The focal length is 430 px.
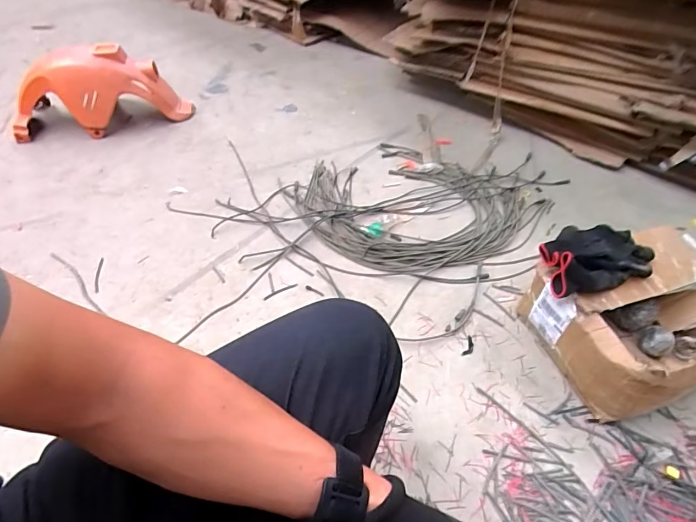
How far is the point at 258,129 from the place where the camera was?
1.19 m

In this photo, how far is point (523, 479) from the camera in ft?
2.02

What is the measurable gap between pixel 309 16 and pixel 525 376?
1.48m

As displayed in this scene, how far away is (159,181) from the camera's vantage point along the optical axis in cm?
105.6

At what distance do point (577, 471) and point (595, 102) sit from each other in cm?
88.2

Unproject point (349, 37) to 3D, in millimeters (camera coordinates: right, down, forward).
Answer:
(7, -836, 1589)

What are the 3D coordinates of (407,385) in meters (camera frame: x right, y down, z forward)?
(0.099, 0.207, 0.707)

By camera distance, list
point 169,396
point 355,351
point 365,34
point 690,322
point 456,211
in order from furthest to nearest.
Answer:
point 365,34, point 456,211, point 690,322, point 355,351, point 169,396

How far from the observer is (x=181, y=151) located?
1.15 metres

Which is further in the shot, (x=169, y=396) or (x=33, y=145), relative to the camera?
(x=33, y=145)

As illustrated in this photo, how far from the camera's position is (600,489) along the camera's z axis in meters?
0.61

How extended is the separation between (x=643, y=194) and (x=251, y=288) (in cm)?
95.3

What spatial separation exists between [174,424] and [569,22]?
1.23 m

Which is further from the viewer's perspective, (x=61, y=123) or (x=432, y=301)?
(x=61, y=123)

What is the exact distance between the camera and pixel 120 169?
109.8 cm

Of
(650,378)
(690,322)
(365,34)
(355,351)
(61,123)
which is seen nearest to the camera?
(355,351)

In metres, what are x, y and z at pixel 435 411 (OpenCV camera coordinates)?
(0.141, 0.242, 0.683)

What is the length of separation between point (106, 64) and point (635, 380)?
4.606ft

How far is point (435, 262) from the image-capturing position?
878 millimetres

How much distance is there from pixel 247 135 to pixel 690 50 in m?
1.06

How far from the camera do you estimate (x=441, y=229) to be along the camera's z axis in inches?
37.54

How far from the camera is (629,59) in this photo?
39.45 inches
